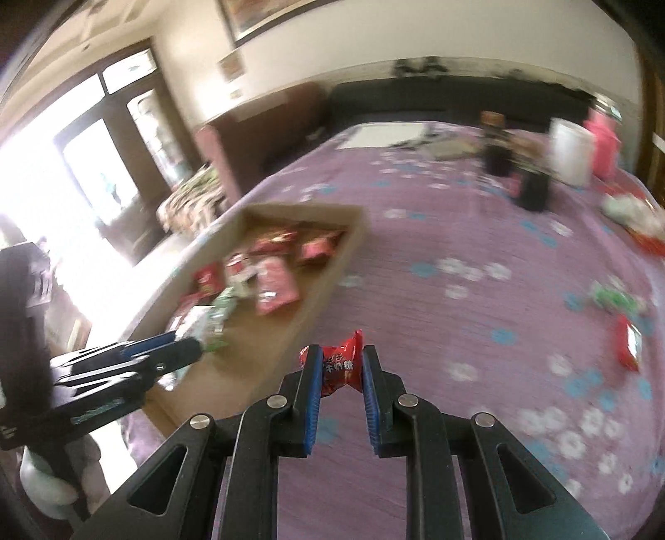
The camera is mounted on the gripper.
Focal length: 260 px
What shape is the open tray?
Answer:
The tray is rectangular.
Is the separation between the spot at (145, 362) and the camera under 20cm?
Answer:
Yes
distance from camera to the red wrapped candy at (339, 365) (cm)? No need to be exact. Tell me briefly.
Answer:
Somewhere near 12cm.
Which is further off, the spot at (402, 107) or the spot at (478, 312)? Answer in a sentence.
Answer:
The spot at (402, 107) sits farther back.
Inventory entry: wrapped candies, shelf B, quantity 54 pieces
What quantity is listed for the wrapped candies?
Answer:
54 pieces
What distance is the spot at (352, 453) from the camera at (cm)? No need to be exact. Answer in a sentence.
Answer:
The spot at (352, 453) sits about 15cm away.
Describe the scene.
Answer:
A gripper is in front of a table covered with a flowered cloth, with a small shiny wrapped item between its jaws. An open tray of wrapped items sits on the left, and jars, containers and other things stand towards the back and right. Bright light comes in through glass-paned doors in the background.
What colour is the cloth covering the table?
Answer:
The cloth is purple, with white and blue flowers.
